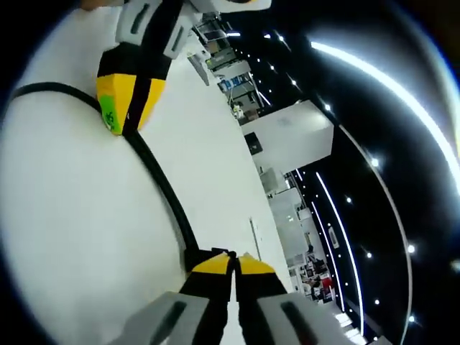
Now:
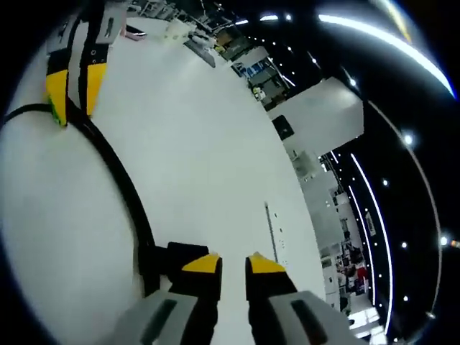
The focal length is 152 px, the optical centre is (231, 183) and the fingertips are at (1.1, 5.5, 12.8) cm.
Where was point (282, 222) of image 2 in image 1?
[261, 233]
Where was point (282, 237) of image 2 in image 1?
[262, 246]
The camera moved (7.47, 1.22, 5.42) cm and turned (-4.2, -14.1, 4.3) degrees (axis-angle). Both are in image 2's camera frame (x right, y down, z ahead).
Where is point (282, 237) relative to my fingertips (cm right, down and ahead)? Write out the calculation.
In image 1: (262, 246)
Lens distortion: small
Corrected for the turn = (262, 246) rotated by (4.2, 14.1, -4.3) degrees = (307, 234)
Shift in x = 307 − 282 = 25 px
Pixels from centre = 307 − 231 = 76 px
Depth = (focal length × move right − pixels from centre × move ahead) ÷ shift = (152 × 7.47 − 76 × 5.42) ÷ 25 = (1135.44 − 411.92) ÷ 25 = 723.52 ÷ 25 = 28.9 cm
Right of the camera ≈ 10.4 cm
Down from the camera ≈ 11.3 cm
Offset = (right, down, depth) − fingertips = (10.4, 11.3, 28.9) − (1.1, 5.5, 12.8) = (9.3, 5.8, 16.1) cm
Is that point where the fingertips would close? no
